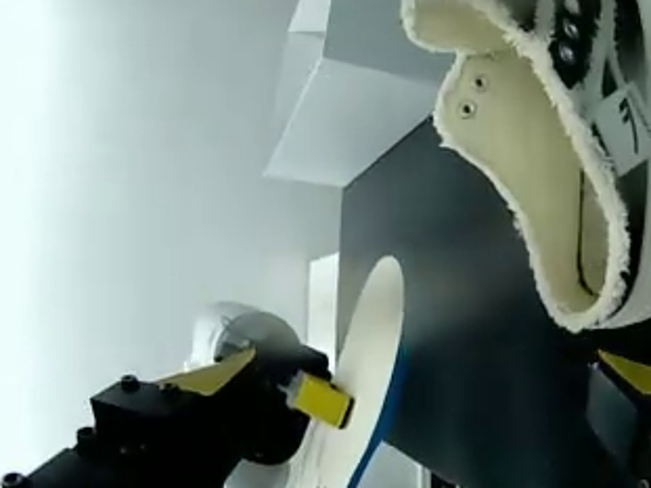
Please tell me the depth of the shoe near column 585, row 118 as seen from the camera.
roughly 5.6 inches
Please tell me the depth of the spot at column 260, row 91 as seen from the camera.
roughly 63.0 inches
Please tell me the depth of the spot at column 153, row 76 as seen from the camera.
roughly 59.7 inches
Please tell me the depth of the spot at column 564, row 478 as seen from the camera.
roughly 8.8 inches
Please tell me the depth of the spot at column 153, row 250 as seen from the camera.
roughly 58.6 inches
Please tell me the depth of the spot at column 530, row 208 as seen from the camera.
roughly 8.4 inches
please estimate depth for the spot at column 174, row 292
roughly 58.8 inches
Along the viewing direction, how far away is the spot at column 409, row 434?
roughly 17.6 inches
